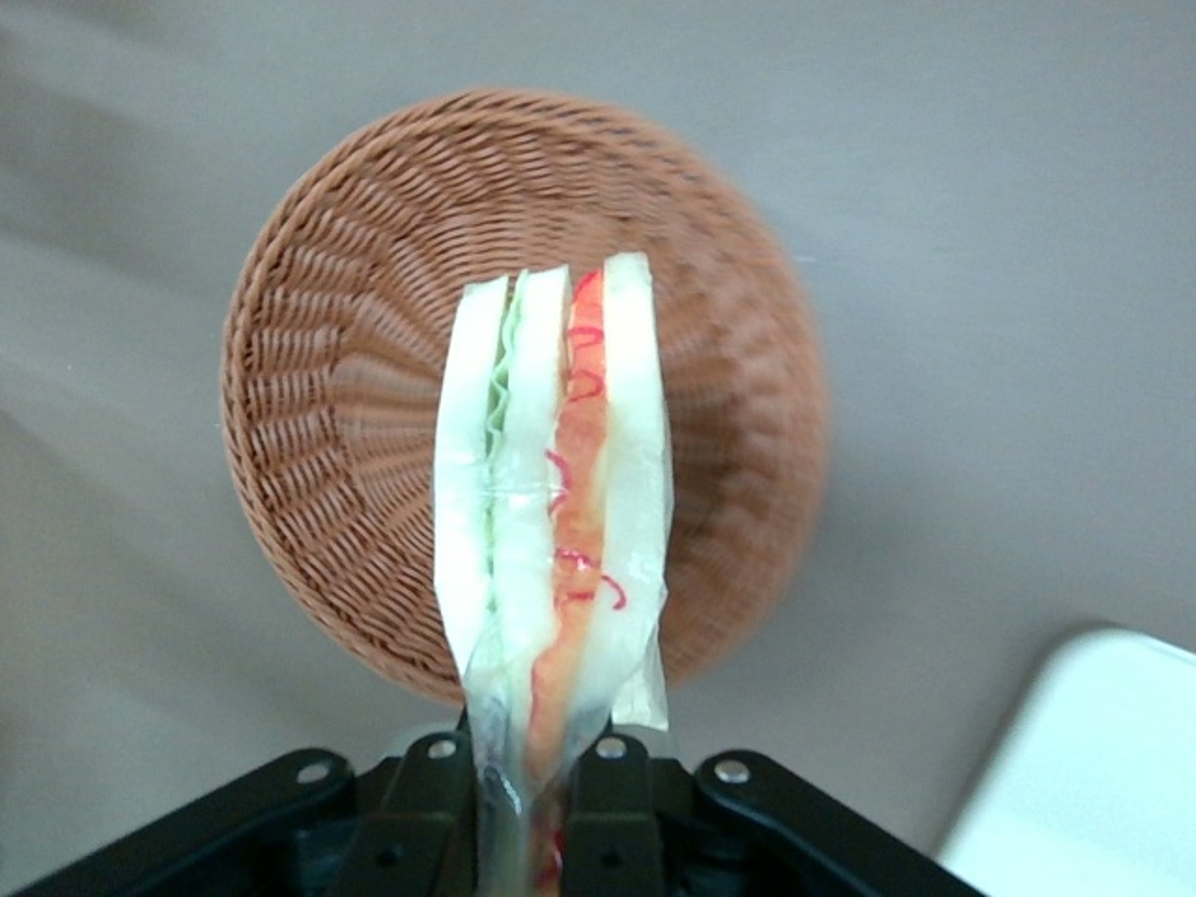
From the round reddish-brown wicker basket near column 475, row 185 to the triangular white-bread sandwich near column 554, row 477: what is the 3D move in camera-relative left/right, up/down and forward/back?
5.1 centimetres to the right / 13.5 centimetres down / 20.0 centimetres back
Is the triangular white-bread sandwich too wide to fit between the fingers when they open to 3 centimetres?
Yep
